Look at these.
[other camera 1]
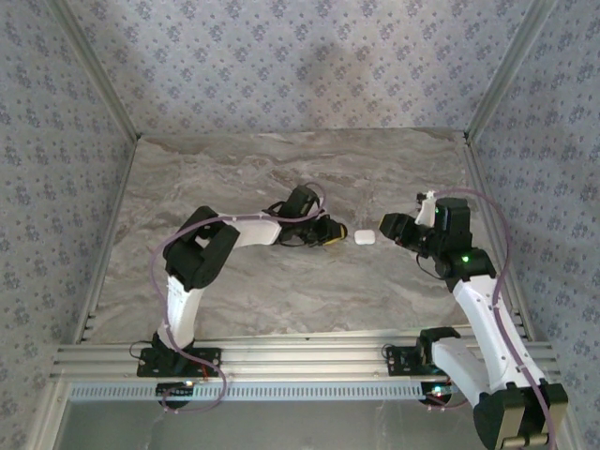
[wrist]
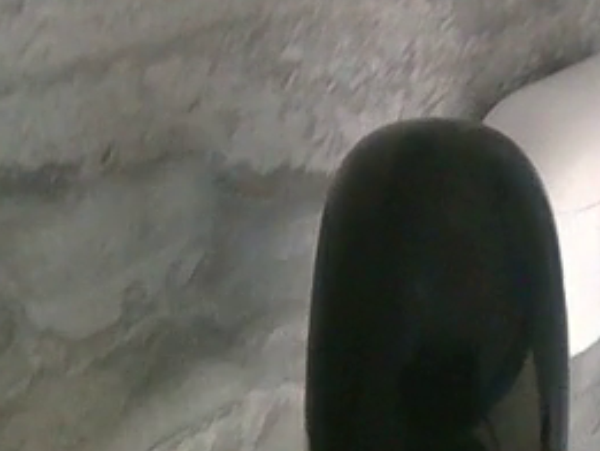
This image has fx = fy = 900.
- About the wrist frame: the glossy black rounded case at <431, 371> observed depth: 2.5 in
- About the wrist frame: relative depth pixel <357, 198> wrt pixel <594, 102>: -2.6 in
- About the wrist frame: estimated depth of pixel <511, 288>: 2.6 in
